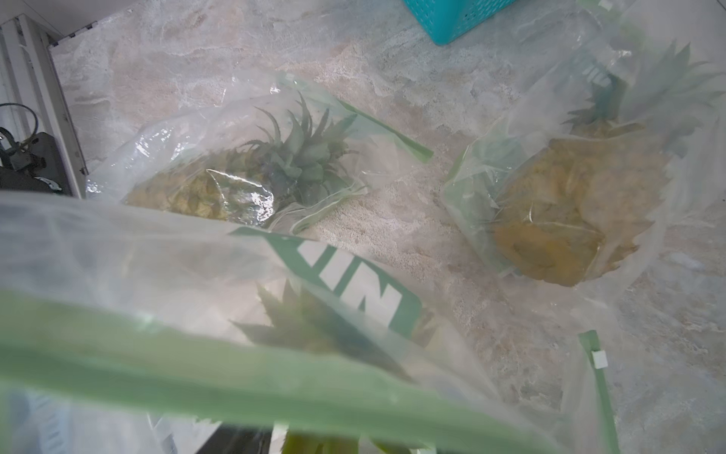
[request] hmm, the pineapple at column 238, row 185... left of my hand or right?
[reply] left
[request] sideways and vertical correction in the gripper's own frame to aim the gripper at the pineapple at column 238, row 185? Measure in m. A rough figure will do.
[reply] left: 0.10, up: 0.03
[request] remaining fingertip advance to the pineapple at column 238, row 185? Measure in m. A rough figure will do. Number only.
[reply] 0.16
